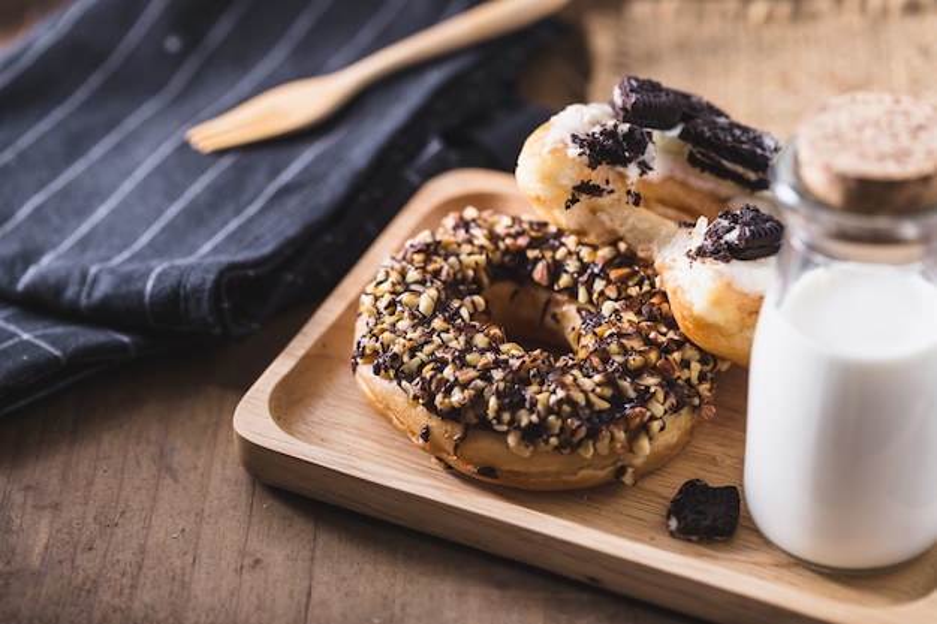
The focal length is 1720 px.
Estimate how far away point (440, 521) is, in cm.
43.1
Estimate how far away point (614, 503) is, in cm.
43.4
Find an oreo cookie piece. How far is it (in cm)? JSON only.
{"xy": [657, 104], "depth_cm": 45.7}
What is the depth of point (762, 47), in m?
0.62
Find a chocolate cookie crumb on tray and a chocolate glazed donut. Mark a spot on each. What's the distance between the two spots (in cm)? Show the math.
Chocolate cookie crumb on tray: pixel (704, 512), depth ≈ 42.3 cm
Chocolate glazed donut: pixel (544, 388), depth ≈ 42.6 cm
Gap across the image ≈ 5.0 cm
Depth gap = 42.6 − 42.3 = 0.3 cm
Distance = √(gap across the image² + depth gap²) = √(5.0² + 0.3²) = 5.0 cm
